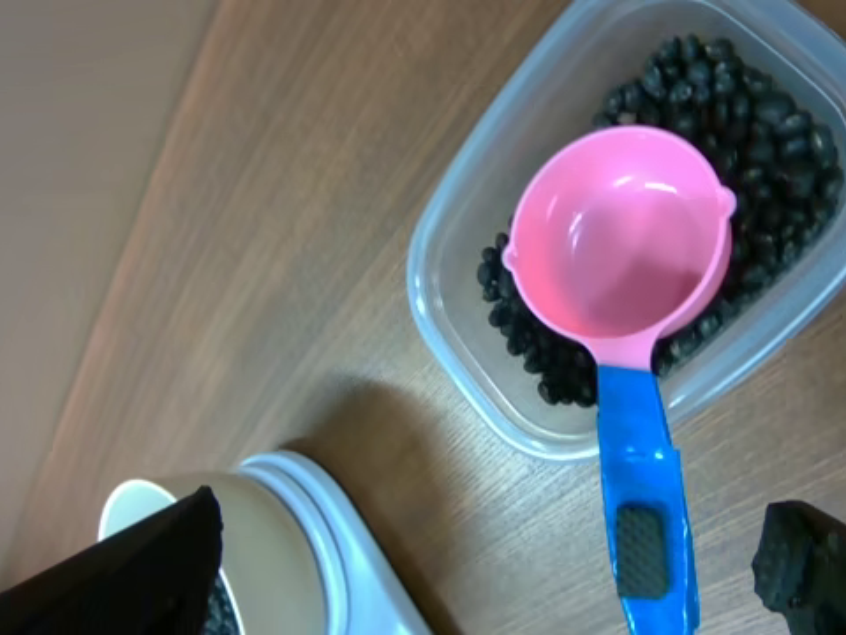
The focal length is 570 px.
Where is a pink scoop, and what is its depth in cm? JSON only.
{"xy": [619, 247], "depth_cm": 21.6}
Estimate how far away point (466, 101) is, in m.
0.293
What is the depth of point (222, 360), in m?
0.442
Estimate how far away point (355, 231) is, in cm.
34.7
